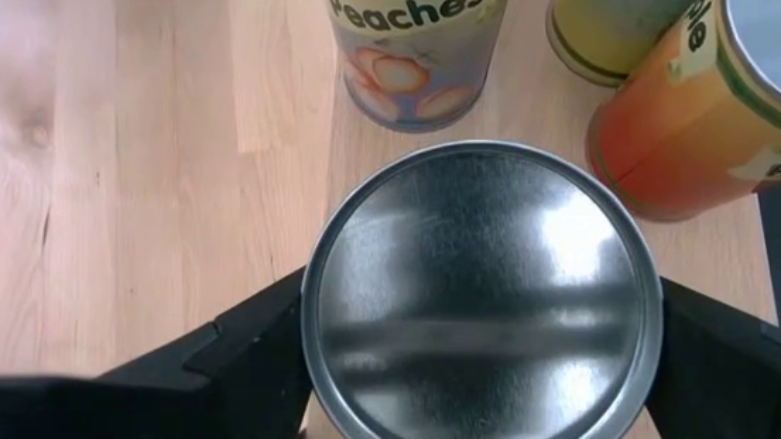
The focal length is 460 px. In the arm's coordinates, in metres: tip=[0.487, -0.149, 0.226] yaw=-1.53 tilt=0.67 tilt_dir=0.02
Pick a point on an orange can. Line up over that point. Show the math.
Orange can: pixel (742, 88)
Spot straight below the gripper: (473, 291)
Error right in the picture ≈ 0.072 m
Error up in the picture ≈ 0.053 m
Picture right, in the arm's axes = (cos(yaw), sin(yaw)) = (cos(-1.53), sin(-1.53)) = (0.041, -0.999)
Picture up, in the arm's axes = (-sin(yaw), cos(yaw)) = (0.999, 0.041)
Move = error right × picture right + error up × picture up = 0.072 × (0.041, -0.999) + 0.053 × (0.999, 0.041) = (0.056, -0.070) m
Target = tip + move = (0.487, -0.149) + (0.056, -0.070) = (0.543, -0.219) m
Length of the move = √(0.056² + (-0.070)²) = 0.090 m
Lined up already (within 0.02 m)? 0.090 ≥ 0.02, so no
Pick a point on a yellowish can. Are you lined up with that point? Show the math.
Yellowish can: pixel (622, 16)
Spot straight below the gripper: (473, 291)
Error right in the picture ≈ 0.066 m
Error up in the picture ≈ 0.113 m
Picture right, in the arm's axes = (cos(yaw), sin(yaw)) = (cos(-1.53), sin(-1.53)) = (0.041, -0.999)
Picture up, in the arm's axes = (-sin(yaw), cos(yaw)) = (0.999, 0.041)
Move = error right × picture right + error up × picture up = 0.066 × (0.041, -0.999) + 0.113 × (0.999, 0.041) = (0.116, -0.061) m
Target = tip + move = (0.487, -0.149) + (0.116, -0.061) = (0.603, -0.210) m
Length of the move = √(0.116² + (-0.061)²) = 0.131 m
Lined up (within 0.02 m)? 0.131 ≥ 0.02, so no
